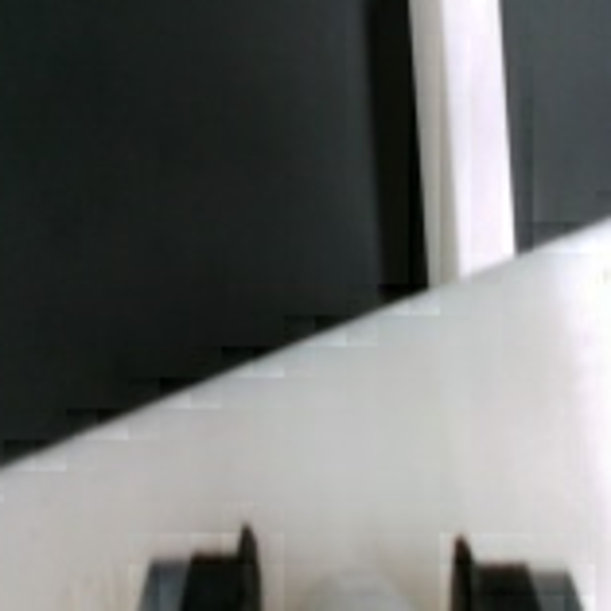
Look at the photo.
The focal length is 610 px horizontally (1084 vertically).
### Compute the depth of point <433, 64> in camera coordinates. [millimeters] Tell me briefly.
I'd say 209 millimetres.

### How far is point <297, 17> located from point <254, 219>, in millimeters? Tell me briefly.
That's roughly 44 millimetres.

### How far into the scene is point <461, 169>, counting from the camera, in millimeters? Tell me briefly.
Maybe 199 millimetres.

### depth of point <254, 219>
[millimeters] Tell me briefly.
Roughly 220 millimetres.

